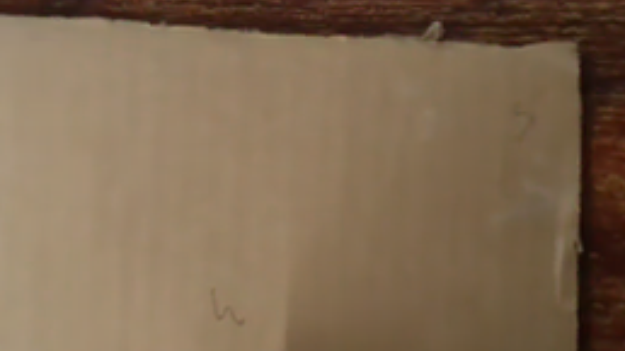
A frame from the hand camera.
<question>What is the true 3D distance from the point at [78, 59] to the point at [558, 168], in cm?</question>
<answer>~14.3 cm</answer>
<question>What is the true 3D distance from the point at [618, 6] to the point at [359, 18], in cm?</question>
<answer>~7.9 cm</answer>
<question>What is the true 3D distance from the point at [277, 146] to the point at [146, 209], in cm?</question>
<answer>~4.1 cm</answer>
<question>Depth of the point at [560, 308] from the viewer, in cm?</question>
<answer>~32.0 cm</answer>
<question>Distance of the point at [146, 209] from camera < 50 cm? Write 1 for yes and 0 for no.</question>
<answer>1</answer>
